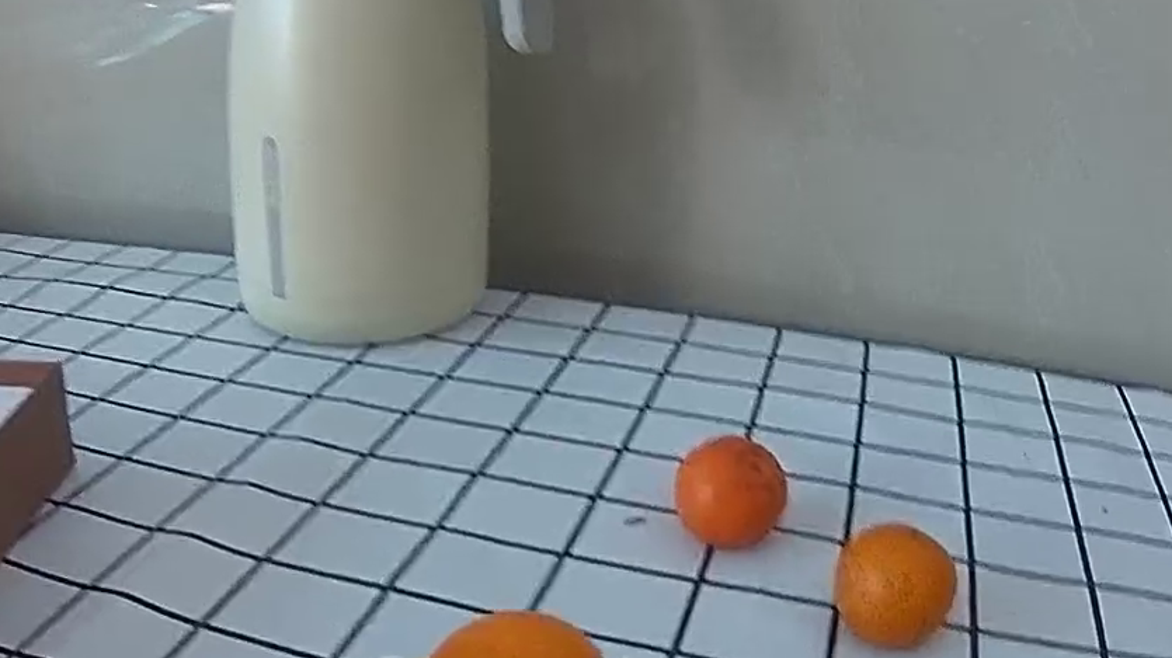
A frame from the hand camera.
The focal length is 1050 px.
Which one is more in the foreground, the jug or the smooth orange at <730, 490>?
Should be the smooth orange.
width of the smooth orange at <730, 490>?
About 39mm.
